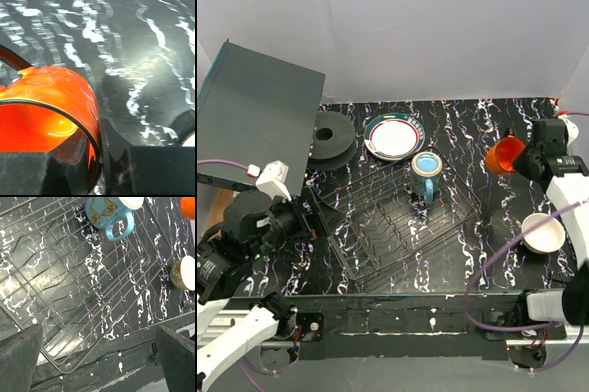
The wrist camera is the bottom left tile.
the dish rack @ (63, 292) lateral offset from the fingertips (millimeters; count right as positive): -84
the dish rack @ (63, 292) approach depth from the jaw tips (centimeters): 22
